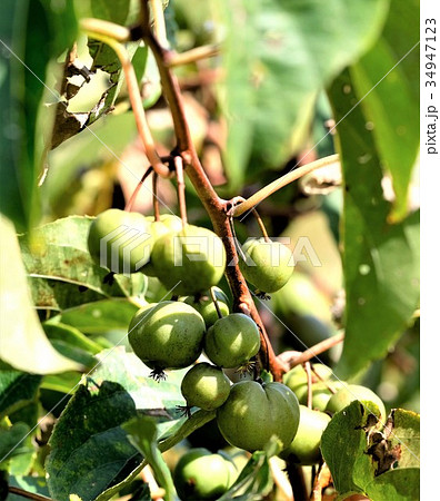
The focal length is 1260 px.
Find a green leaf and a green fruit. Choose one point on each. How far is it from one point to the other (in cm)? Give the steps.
Green leaf: pixel (371, 242), depth ≈ 35.2 cm
Green fruit: pixel (259, 415), depth ≈ 37.8 cm
Gap across the image ≈ 6.0 cm
Depth gap = 37.8 - 35.2 = 2.6 cm
Straight-line distance = sqrt(gap across the image^2 + depth gap^2) = sqrt(6.0^2 + 2.6^2) = 6.5 cm
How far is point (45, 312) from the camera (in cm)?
49.4
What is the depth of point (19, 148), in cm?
29.2
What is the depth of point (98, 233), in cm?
37.0
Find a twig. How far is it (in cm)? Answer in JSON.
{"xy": [135, 101], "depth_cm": 34.2}
